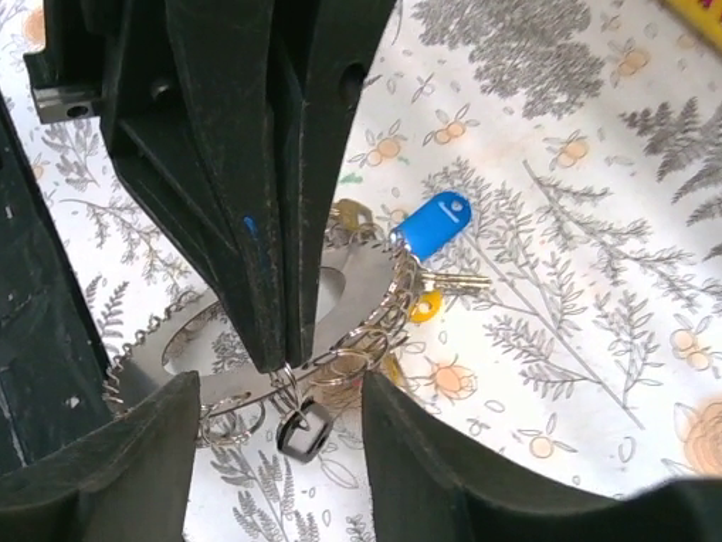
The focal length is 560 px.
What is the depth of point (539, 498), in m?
0.067
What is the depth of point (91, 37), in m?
0.136
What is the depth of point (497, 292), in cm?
26.8
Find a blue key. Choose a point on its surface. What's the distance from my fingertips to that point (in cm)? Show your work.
Where the fingertips would meet: pixel (279, 384), depth ≈ 14.9 cm
Blue key: pixel (446, 214), depth ≈ 26.8 cm
Forward = object depth - fingertip depth = 26.8 - 14.9 = 11.9 cm
Right of the fingertips ≈ 7.9 cm
Down from the fingertips ≈ -6.6 cm
Total distance = √(forward² + right² + down²) = √(11.9² + 7.9² + (-6.6)²) = 15.7 cm
